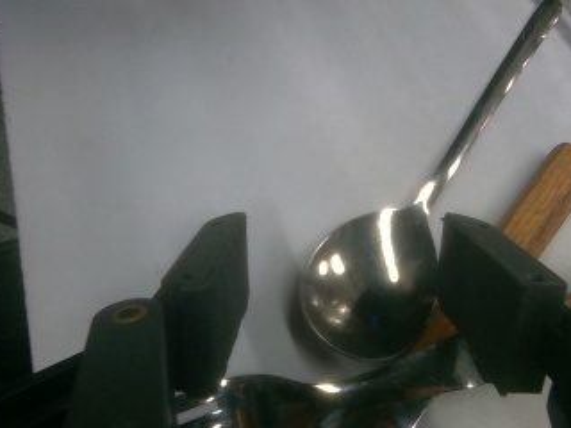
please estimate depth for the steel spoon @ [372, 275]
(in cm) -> 10.8
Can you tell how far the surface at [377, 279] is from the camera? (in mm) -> 108
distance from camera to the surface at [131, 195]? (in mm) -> 122
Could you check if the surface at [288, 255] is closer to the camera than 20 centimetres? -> Yes
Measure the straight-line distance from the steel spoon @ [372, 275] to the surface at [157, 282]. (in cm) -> 6.1
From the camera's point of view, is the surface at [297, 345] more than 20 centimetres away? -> No
